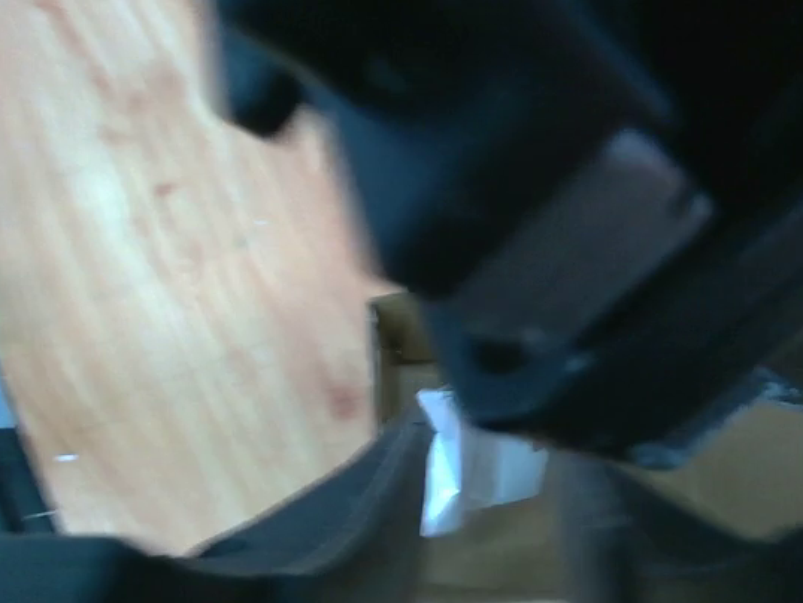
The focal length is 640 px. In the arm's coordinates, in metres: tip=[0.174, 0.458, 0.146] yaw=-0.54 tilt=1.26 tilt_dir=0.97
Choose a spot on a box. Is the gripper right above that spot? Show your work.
Box: pixel (793, 469)
Going straight down, the gripper lands at: (428, 510)
Offset right in the picture ≈ 0.168 m
Offset up in the picture ≈ 0.021 m
Picture right, in the arm's axes = (cos(yaw), sin(yaw)) = (cos(-0.54), sin(-0.54)) = (0.858, -0.514)
Picture up, in the arm's axes = (-sin(yaw), cos(yaw)) = (0.514, 0.858)
Move = offset right × picture right + offset up × picture up = 0.168 × (0.858, -0.514) + 0.021 × (0.514, 0.858) = (0.155, -0.068) m
Target = tip + move = (0.174, 0.458) + (0.155, -0.068) = (0.329, 0.390) m
Distance to move = √(0.155² + (-0.068)²) = 0.169 m
Lined up (within 0.02 m)? 0.169 ≥ 0.02, so no
